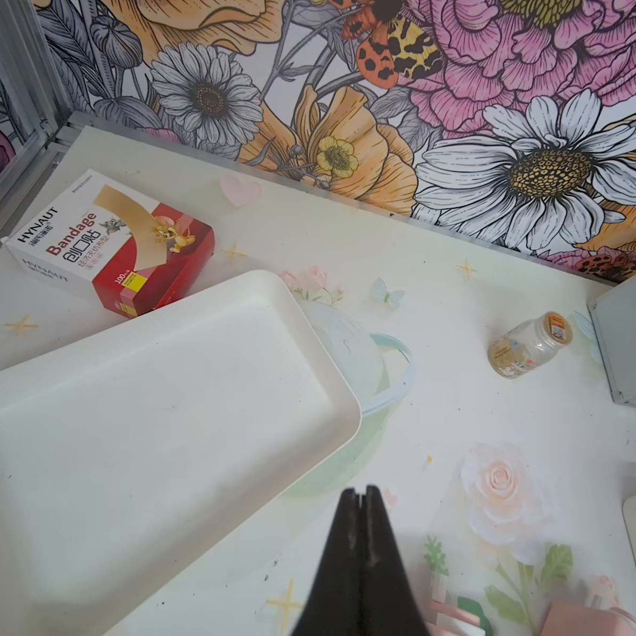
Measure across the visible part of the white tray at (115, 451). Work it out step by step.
Real size ≈ 18.9 cm
Edge pixels: (99, 333), (191, 562)
Size in the image = √((191 - 99)² + (562 - 333)²) = 247 px
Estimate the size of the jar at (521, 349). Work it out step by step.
Real size ≈ 10.2 cm
Edge pixels: (492, 367), (567, 322)
Size in the image = √((567 - 492)² + (367 - 322)²) = 87 px
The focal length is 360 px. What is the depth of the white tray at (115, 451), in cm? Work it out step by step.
Distance from the camera = focal length · real size / size in the image = 360 · 18.9 / 247 = 27.5 cm
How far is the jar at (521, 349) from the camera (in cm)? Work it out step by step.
Distance from the camera = focal length · real size / size in the image = 360 · 10.2 / 87 = 42.2 cm
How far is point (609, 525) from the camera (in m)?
0.42
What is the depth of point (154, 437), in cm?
30.8
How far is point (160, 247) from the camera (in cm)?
34.5
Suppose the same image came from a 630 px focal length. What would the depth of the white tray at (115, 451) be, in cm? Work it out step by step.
Distance from the camera = focal length · real size / size in the image = 630 · 18.9 / 247 = 48.2 cm
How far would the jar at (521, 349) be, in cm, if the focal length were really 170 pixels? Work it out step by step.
Distance from the camera = focal length · real size / size in the image = 170 · 10.2 / 87 = 19.9 cm
